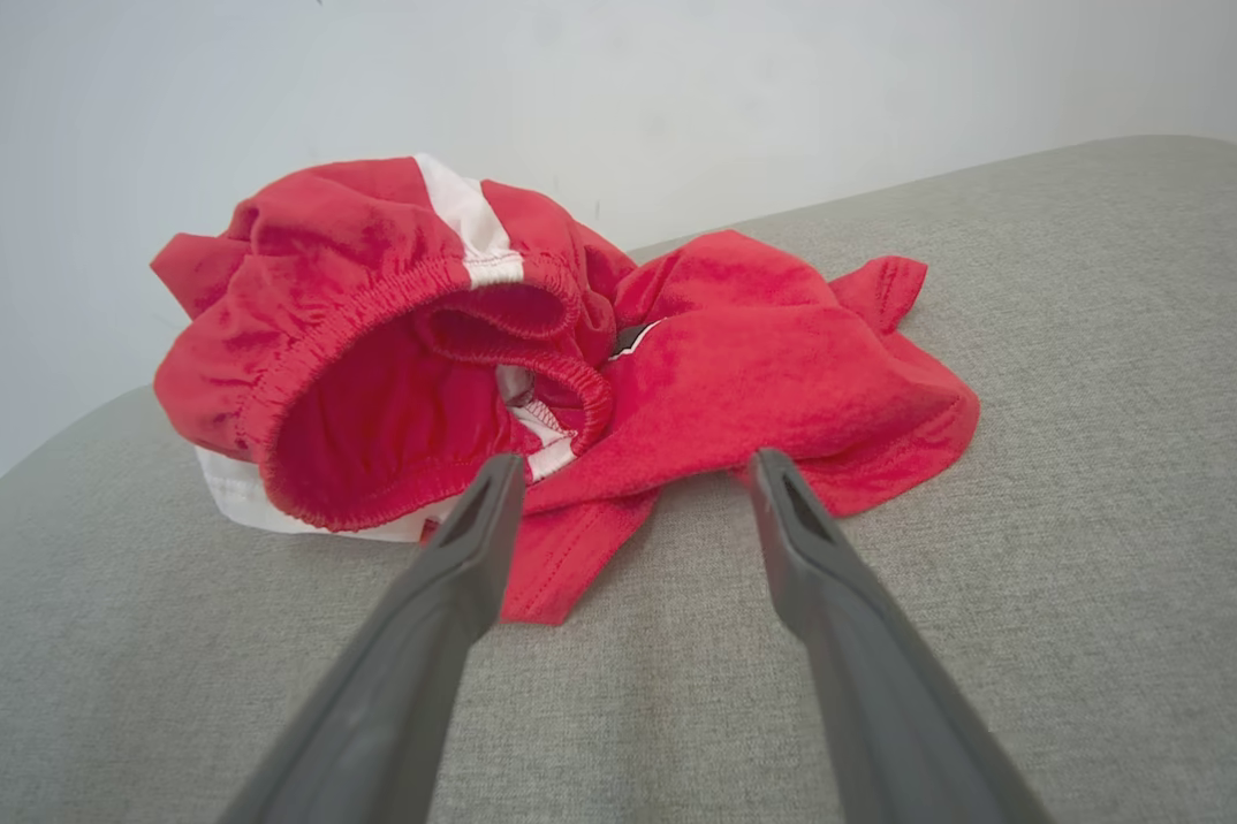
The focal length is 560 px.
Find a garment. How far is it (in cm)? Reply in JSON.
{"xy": [429, 333], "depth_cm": 19.8}
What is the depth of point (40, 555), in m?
0.303
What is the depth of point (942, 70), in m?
0.517
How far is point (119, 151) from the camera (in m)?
0.581
